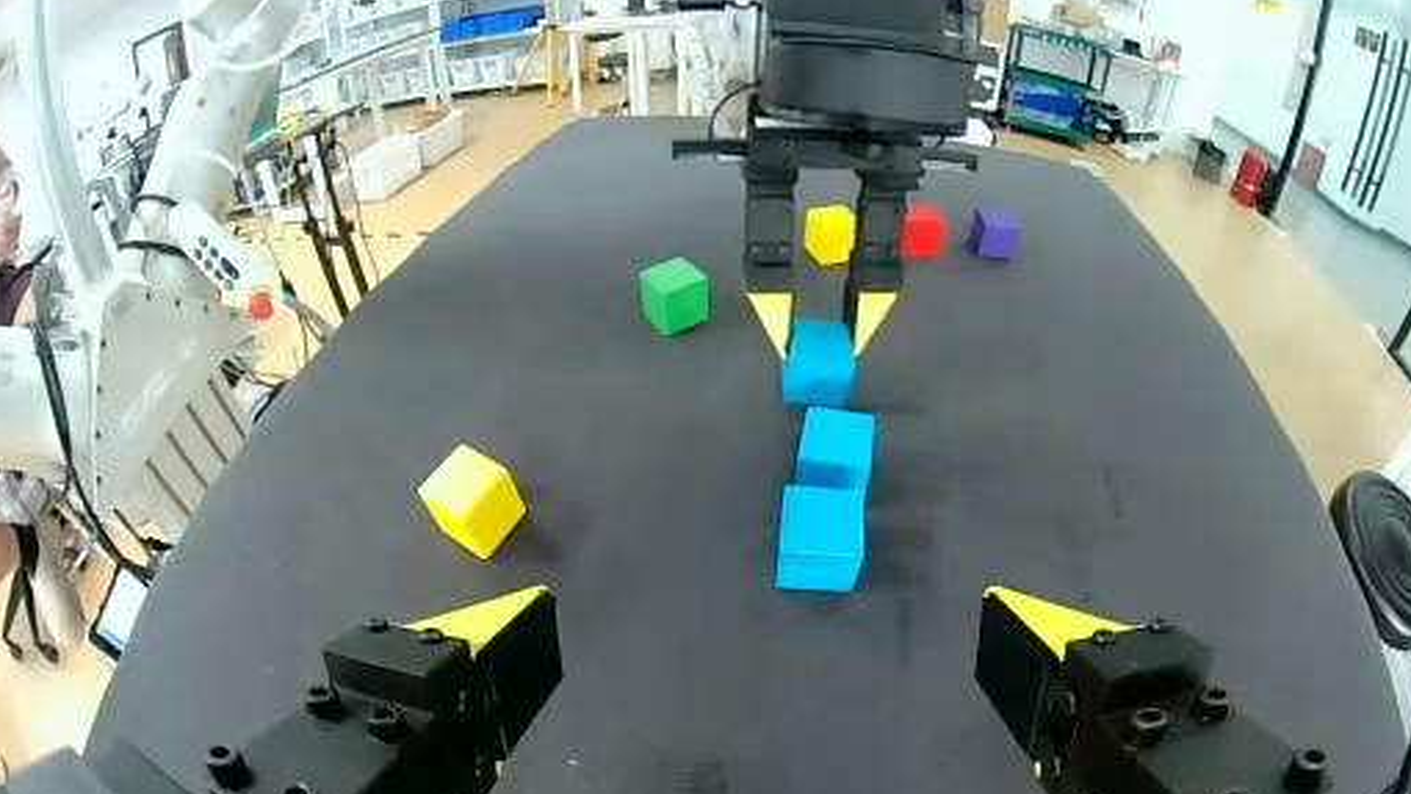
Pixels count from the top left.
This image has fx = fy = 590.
- nearest pick (the small blue cube near x=817, y=521, the purple cube near x=997, y=233): the small blue cube
- breadth of the small blue cube near x=817, y=521: 30 mm
